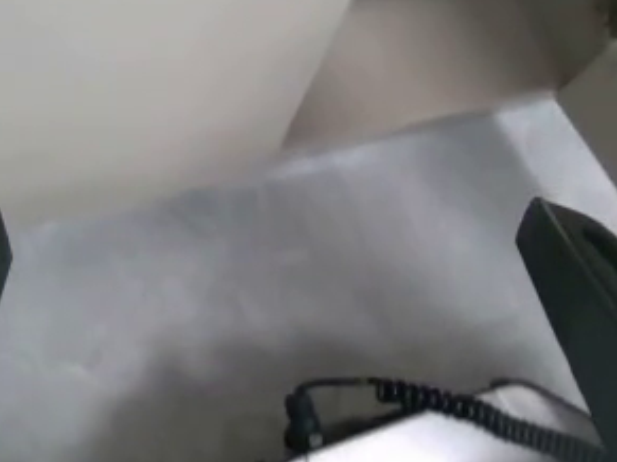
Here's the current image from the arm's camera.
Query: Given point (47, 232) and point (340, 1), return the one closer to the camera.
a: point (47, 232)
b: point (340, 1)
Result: b
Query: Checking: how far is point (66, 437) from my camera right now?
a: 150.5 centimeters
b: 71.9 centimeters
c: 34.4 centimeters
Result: b
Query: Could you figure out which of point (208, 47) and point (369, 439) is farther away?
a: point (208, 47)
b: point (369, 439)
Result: b
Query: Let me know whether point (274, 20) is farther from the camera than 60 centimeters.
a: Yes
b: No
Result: b
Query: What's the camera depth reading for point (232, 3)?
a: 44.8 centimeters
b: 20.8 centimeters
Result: a
